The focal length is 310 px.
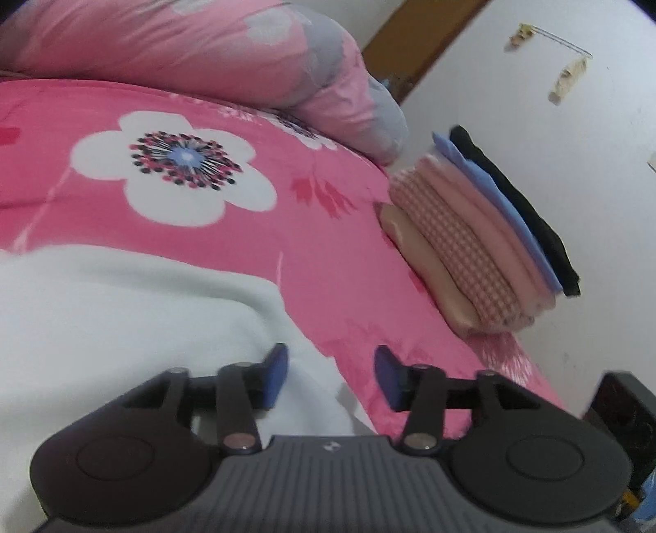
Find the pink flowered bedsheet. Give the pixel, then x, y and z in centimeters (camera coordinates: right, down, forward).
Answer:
[328,254], at (-0.2, -2.4, 32.3)

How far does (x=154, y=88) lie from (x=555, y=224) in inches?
54.73

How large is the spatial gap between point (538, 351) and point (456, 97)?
1.422 meters

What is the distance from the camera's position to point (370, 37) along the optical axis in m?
2.018

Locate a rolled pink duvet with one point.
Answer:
(205, 49)

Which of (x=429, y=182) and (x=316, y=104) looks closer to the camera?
(x=429, y=182)

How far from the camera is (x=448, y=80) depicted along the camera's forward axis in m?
1.477

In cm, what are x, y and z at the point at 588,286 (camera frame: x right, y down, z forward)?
(101.9, 3.5, 87.8)

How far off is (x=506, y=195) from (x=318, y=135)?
0.500 m

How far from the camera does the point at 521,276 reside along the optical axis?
1.064ft

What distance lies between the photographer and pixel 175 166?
0.267 m

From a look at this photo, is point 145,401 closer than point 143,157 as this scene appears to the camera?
Yes

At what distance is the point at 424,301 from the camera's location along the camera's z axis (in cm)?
38.5

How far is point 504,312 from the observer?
0.335 m

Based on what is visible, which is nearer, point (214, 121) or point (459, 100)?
point (214, 121)

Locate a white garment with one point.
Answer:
(123, 312)

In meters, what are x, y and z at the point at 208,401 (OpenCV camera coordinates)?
(-0.036, 0.037, 0.081)

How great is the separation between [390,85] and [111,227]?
2133 mm

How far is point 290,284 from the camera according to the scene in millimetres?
250

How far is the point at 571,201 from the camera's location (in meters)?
0.948
